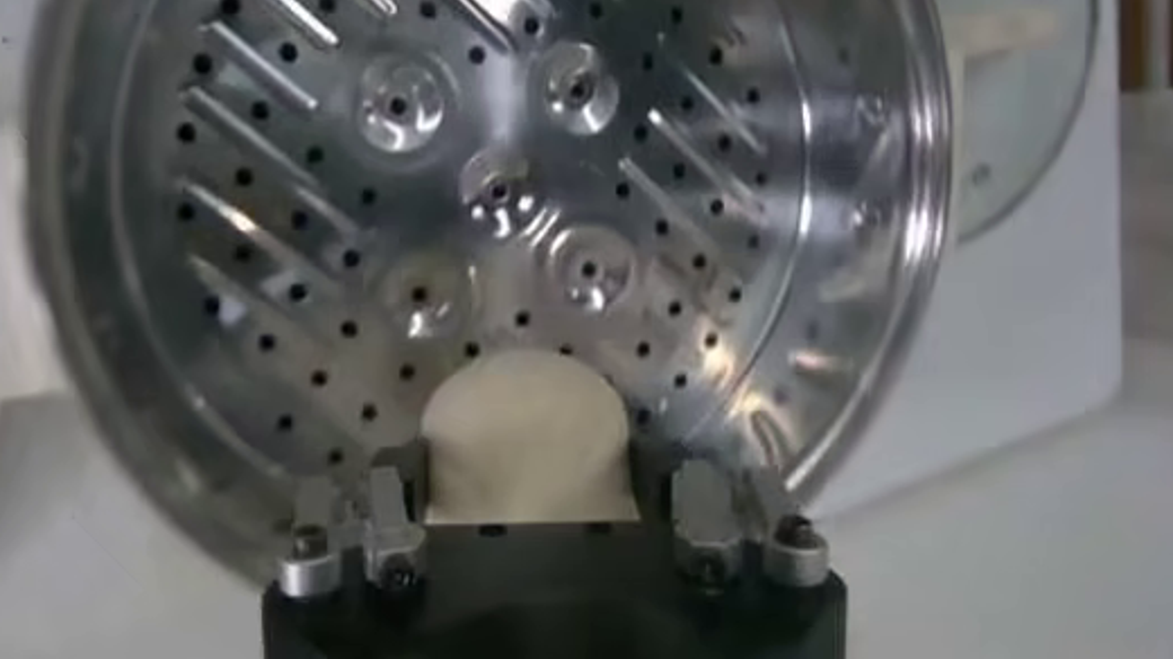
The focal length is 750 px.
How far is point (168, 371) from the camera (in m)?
0.274
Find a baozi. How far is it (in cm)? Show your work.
Location: (524, 438)
Opposite edges: (427, 439), (628, 434)
Size in pixels = sqrt((628 - 427)^2 + (439 - 434)^2) = 201 px
True size ≈ 6.2 cm
Distance = focal length * true size / size in pixels = 750 * 6.2 / 201 = 23.1 cm
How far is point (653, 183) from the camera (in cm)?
31.1
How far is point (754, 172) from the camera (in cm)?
32.3
